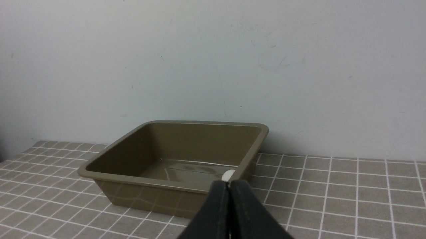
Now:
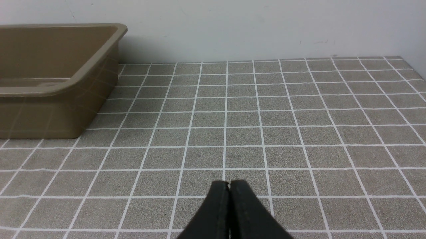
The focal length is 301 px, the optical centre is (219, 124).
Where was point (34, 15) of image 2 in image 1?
[198, 113]
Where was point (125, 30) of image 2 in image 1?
[267, 130]
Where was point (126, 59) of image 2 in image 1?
[263, 149]
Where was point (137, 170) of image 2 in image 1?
out of view
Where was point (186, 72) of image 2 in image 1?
[316, 167]
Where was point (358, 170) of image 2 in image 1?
out of view
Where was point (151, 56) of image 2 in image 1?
[284, 148]
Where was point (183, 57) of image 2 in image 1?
[313, 151]
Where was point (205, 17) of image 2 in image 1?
[338, 120]
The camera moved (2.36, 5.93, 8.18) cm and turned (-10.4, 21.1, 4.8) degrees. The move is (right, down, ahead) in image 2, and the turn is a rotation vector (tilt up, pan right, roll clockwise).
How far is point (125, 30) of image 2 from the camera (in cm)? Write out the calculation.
Same point in image 1: (267, 130)
Lens distortion: small
Corrected for the turn = (267, 130) rotated by (10.4, -21.1, -4.8) degrees = (152, 75)
Parallax in y = 75 − 30 = 45 px
Pixels from centre = 75 − 124 = -49 px
Depth = (focal length × move down − pixels from centre × move ahead) / parallax = (301 × 5.93 − (-49) × 8.18) / 45 = (1784.93 − (-400.82)) / 45 = 2185.75 / 45 = 48.6 cm
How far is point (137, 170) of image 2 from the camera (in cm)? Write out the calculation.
Same point in image 1: out of view, so can't triangulate
Estimated depth ≈ 35.5 cm
